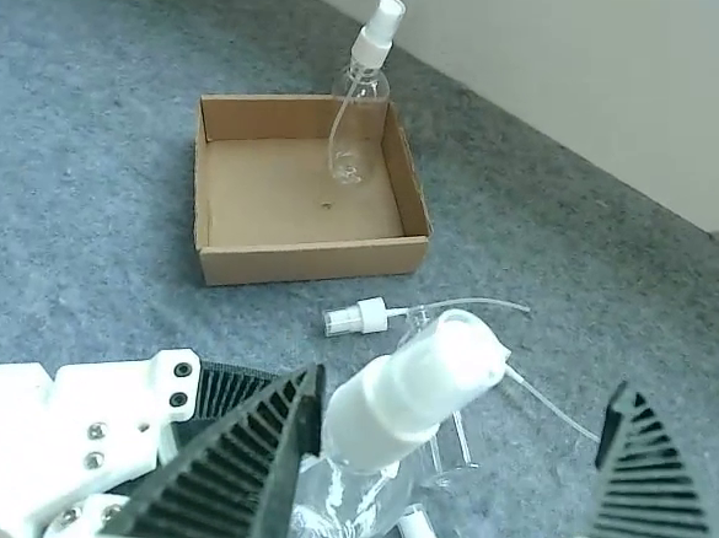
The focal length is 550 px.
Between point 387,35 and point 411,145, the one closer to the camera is point 387,35.
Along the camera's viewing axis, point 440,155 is 488 millimeters out.
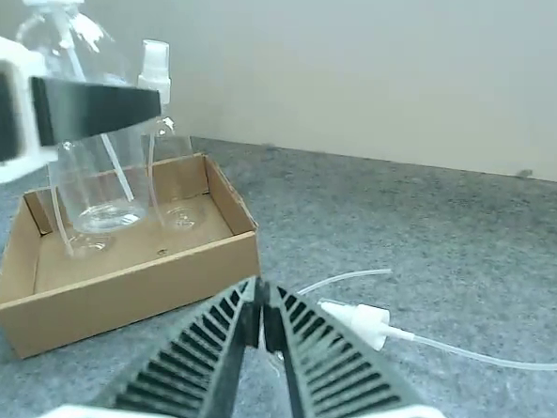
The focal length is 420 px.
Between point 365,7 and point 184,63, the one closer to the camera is point 365,7.
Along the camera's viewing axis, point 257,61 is 460 millimeters out.
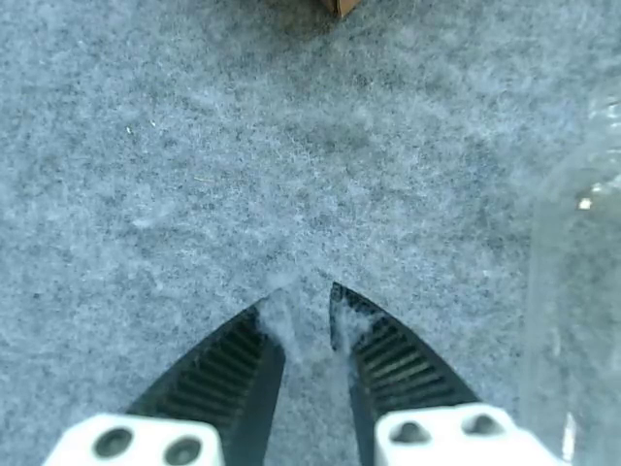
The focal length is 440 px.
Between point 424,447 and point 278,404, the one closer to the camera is point 424,447.
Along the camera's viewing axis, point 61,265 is 140 millimeters out.
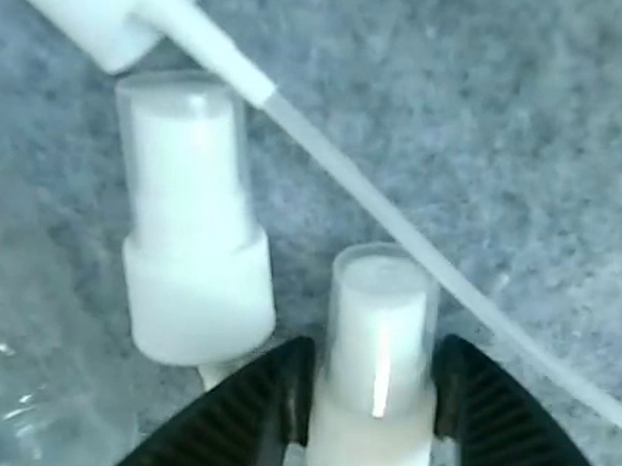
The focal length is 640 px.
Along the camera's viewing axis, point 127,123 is 96 millimeters out.
